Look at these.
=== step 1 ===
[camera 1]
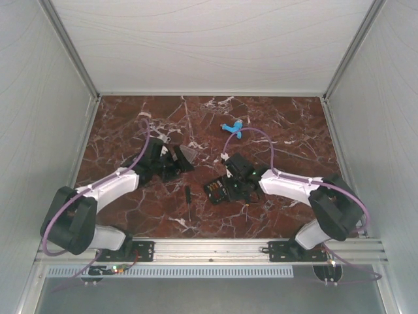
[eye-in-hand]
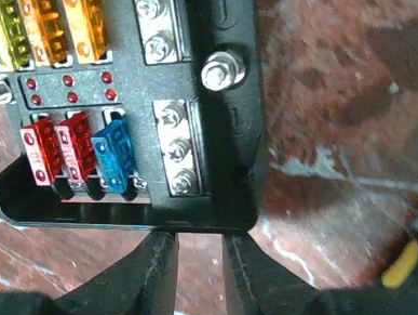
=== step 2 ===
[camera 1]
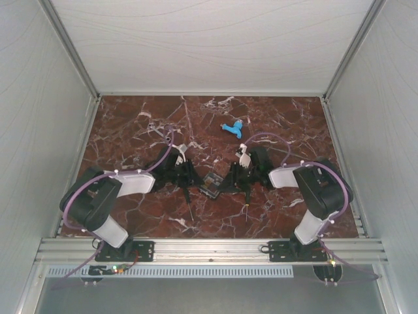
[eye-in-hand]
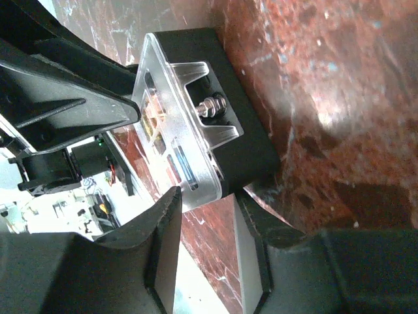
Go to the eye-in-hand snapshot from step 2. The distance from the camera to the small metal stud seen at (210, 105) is 11.8 cm.
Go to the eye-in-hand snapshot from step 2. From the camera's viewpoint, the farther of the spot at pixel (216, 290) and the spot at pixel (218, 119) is the spot at pixel (216, 290).
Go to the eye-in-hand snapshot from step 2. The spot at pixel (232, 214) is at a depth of 18.4 cm.
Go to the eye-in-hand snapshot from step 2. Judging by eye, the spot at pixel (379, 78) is 7.7 cm from the camera.
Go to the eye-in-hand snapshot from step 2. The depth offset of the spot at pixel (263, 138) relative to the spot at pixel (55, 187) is -31.2 cm.
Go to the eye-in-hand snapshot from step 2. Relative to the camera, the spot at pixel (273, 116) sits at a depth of 11.9 cm.
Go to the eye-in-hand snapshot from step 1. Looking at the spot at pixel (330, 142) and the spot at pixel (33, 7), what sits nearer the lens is the spot at pixel (33, 7).
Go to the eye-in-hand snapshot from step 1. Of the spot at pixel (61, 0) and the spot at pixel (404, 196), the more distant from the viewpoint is the spot at pixel (404, 196).
